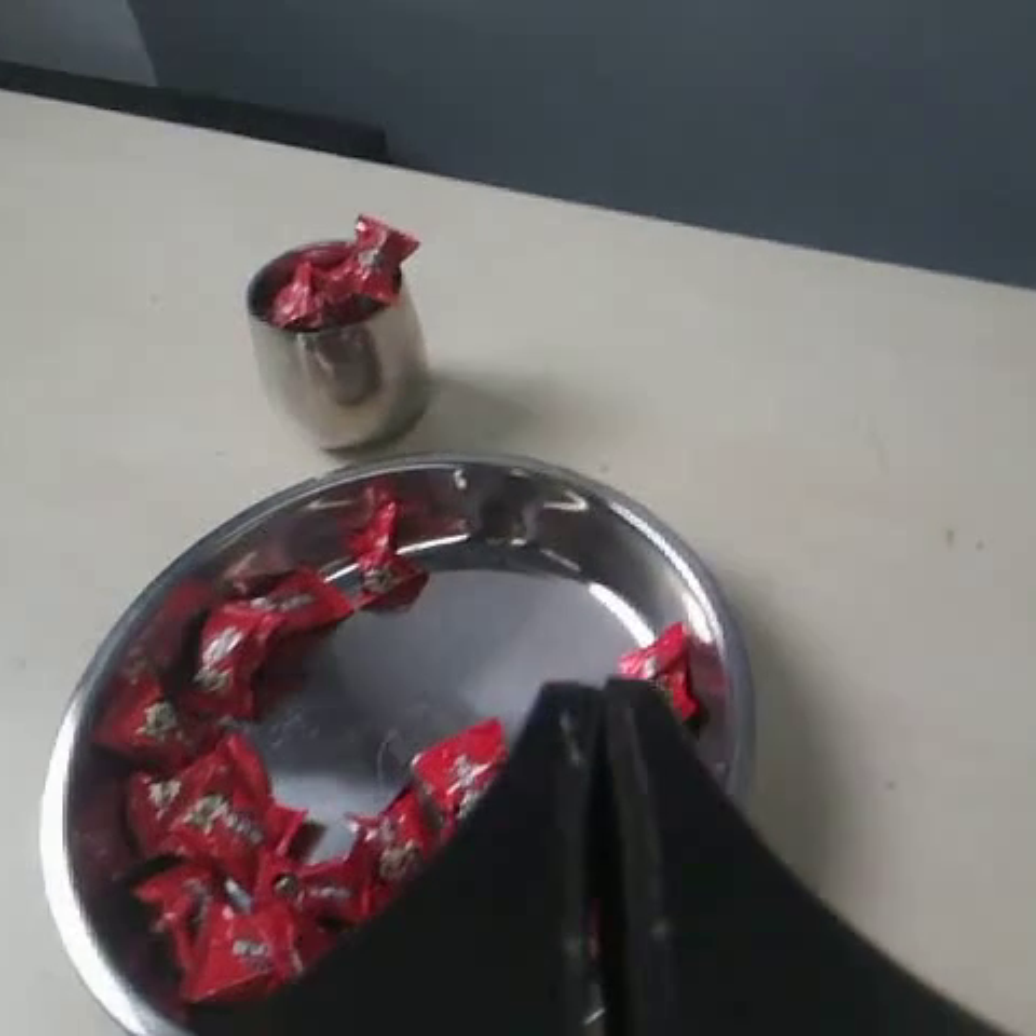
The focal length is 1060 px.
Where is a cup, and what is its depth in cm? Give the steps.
Position in the image: (350, 383)
Opposite edges: (258, 360), (419, 328)
Size in pixels = sqrt((419 - 258)^2 + (360 - 328)^2) = 164 px
Actual size ≈ 7.1 cm
Depth = focal length * actual size / size in pixels = 1060 * 7.1 / 164 = 45.9 cm
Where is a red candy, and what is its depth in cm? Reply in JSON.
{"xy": [663, 663], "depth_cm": 39.5}
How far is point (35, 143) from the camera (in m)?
0.70
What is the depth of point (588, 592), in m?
0.44
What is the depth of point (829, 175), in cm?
84.6
